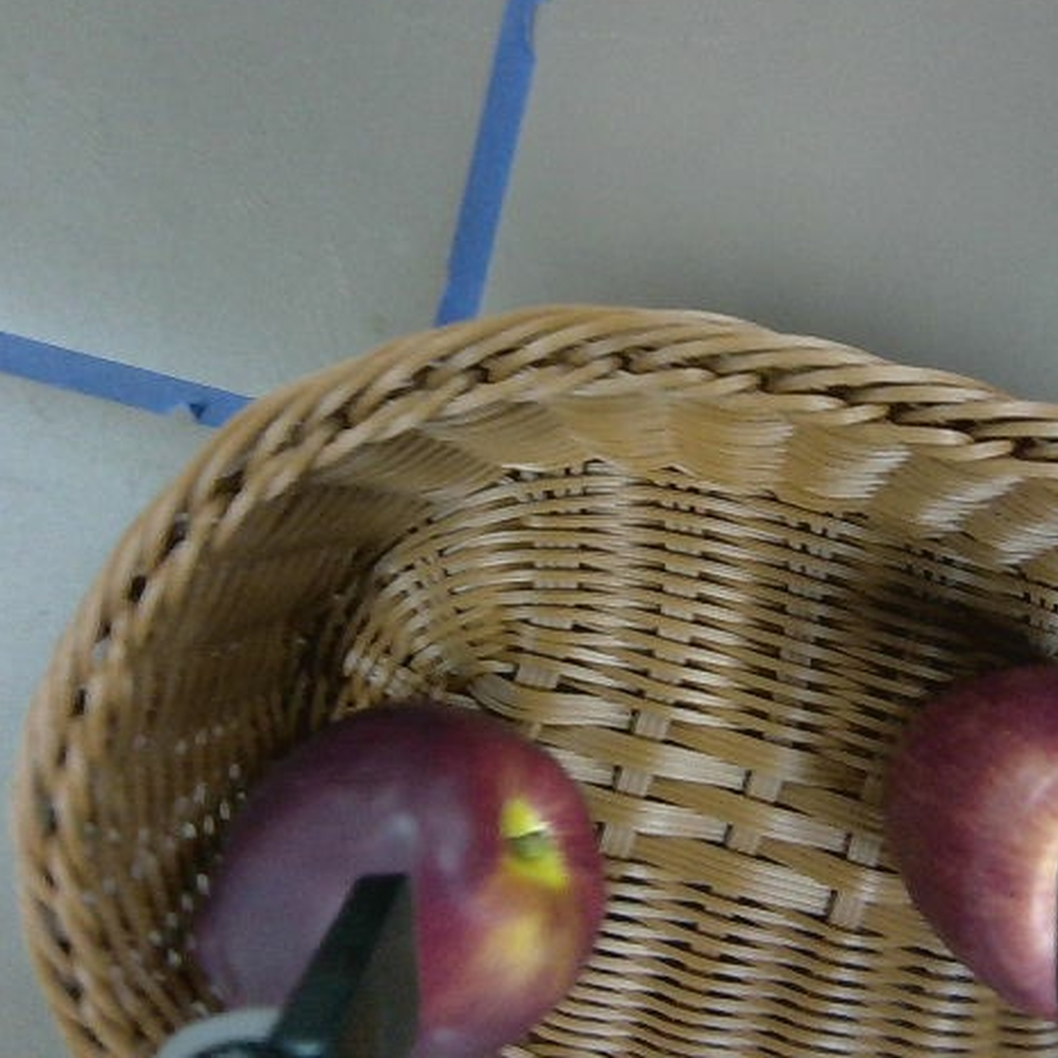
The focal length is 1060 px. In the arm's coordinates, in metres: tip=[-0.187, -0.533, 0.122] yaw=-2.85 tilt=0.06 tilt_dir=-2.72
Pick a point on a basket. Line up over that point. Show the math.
Basket: at (695, 546)
Where the gripper would land: (675, 696)
Offset right in the picture ≈ 0.005 m
Offset up in the picture ≈ 0.038 m
Picture right, in the arm's axes = (cos(yaw), sin(yaw)) = (cos(-2.85), sin(-2.85)) = (-0.958, -0.287)
Picture up, in the arm's axes = (-sin(yaw), cos(yaw)) = (0.287, -0.958)
Move = offset right × picture right + offset up × picture up = 0.005 × (-0.958, -0.287) + 0.038 × (0.287, -0.958) = (0.006, -0.038) m
Target = tip + move = (-0.187, -0.533) + (0.006, -0.038) = (-0.181, -0.571) m
Length of the move = √(0.006² + (-0.038)²) = 0.038 m
Already lined up (within 0.02 m)? 0.038 ≥ 0.02, so no
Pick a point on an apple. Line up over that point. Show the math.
Apple: at (1034, 768)
Where the gripper would land: (675, 696)
Offset right in the picture ≈ 0.074 m
Offset up in the picture ≈ -0.005 m
Picture right, in the arm's axes = (cos(yaw), sin(yaw)) = (cos(-2.85), sin(-2.85)) = (-0.958, -0.287)
Picture up, in the arm's axes = (-sin(yaw), cos(yaw)) = (0.287, -0.958)
Move = offset right × picture right + offset up × picture up = 0.074 × (-0.958, -0.287) + (-0.005) × (0.287, -0.958) = (-0.072, -0.016) m
Target = tip + move = (-0.187, -0.533) + (-0.072, -0.016) = (-0.259, -0.549) m
Length of the move = √((-0.072)² + (-0.016)²) = 0.074 m
Already lined up (within 0.02 m)? 0.074 ≥ 0.02, so no
